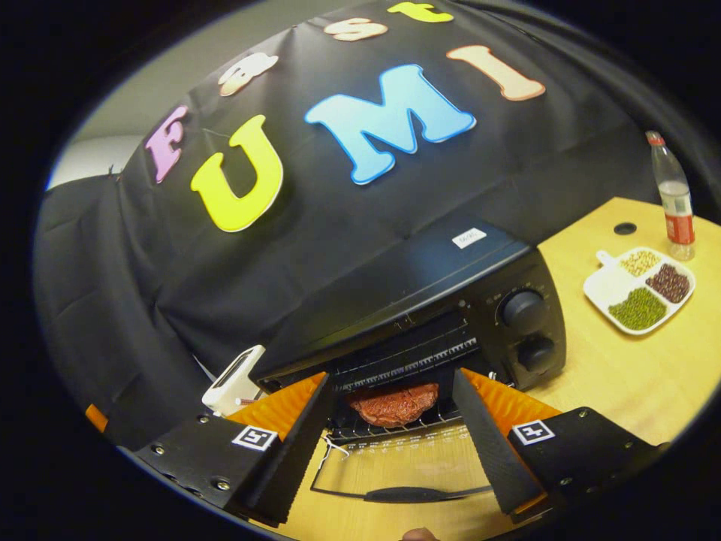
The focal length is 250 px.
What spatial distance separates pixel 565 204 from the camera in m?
0.395

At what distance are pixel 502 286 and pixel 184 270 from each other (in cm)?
89.0

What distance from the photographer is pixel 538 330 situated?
158 millimetres

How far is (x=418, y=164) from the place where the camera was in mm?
462

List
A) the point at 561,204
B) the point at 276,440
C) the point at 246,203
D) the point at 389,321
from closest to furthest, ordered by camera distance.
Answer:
the point at 276,440 → the point at 389,321 → the point at 561,204 → the point at 246,203

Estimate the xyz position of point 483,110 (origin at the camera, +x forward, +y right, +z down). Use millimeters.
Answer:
(378, 260, -417)

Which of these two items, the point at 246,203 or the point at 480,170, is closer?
the point at 480,170

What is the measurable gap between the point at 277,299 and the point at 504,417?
0.647 metres

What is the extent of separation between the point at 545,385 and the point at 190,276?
942 millimetres

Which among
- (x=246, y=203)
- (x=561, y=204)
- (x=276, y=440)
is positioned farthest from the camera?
(x=246, y=203)

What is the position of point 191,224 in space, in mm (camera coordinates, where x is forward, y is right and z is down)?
(627, -547, -168)

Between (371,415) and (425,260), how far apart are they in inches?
7.97

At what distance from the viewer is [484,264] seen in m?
0.161

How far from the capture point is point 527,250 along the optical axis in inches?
5.55

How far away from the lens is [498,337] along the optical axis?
16.6 centimetres

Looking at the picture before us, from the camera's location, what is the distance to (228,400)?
340mm

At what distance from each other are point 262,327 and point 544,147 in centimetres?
95.0

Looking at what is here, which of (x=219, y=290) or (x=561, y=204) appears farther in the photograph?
(x=219, y=290)

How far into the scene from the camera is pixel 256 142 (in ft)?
1.681

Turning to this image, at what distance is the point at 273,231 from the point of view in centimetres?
58.6

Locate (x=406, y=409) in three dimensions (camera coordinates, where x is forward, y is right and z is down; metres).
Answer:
(0.209, 0.044, 0.164)

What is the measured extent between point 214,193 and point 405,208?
53.9cm

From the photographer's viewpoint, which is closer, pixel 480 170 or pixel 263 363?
pixel 263 363
